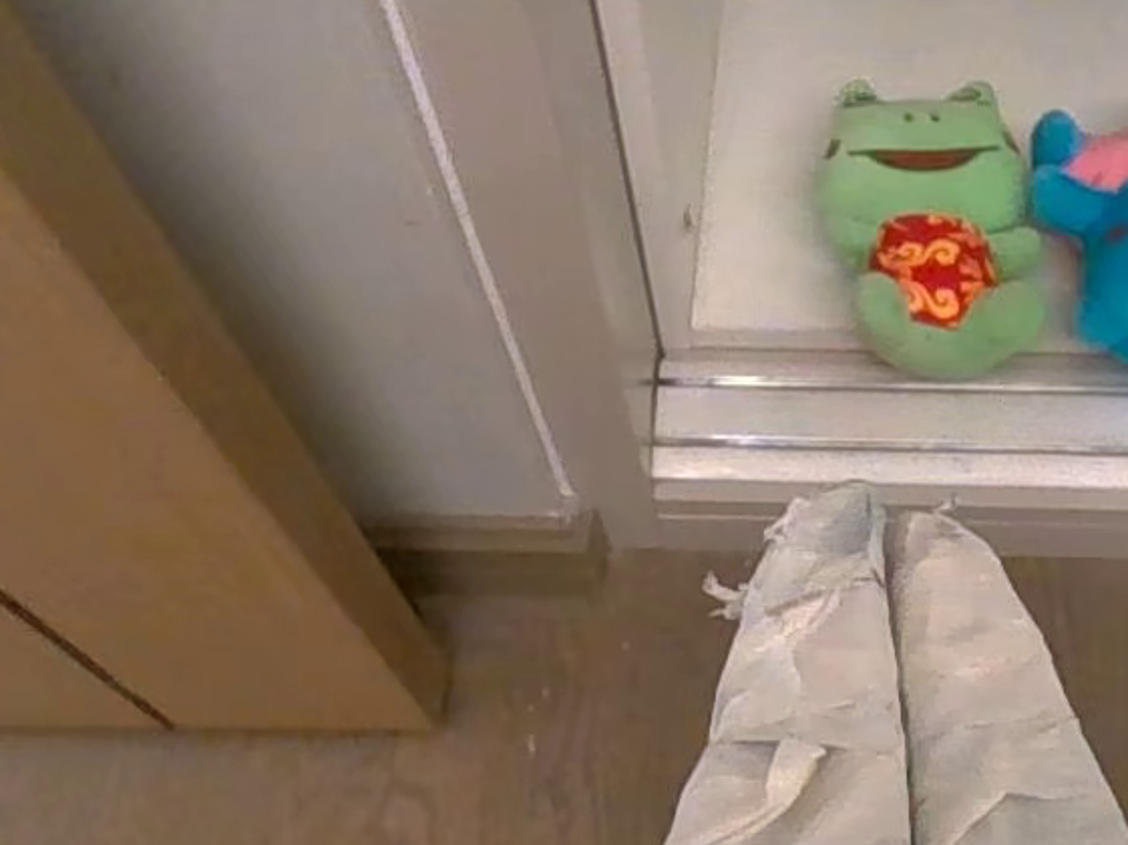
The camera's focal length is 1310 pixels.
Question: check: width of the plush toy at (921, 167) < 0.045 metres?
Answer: no

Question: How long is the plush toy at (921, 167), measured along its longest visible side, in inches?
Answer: The longest measurement of the plush toy at (921, 167) is around 6.3 inches.

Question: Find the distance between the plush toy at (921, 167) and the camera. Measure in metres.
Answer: The plush toy at (921, 167) sits 0.718 metres from the camera.

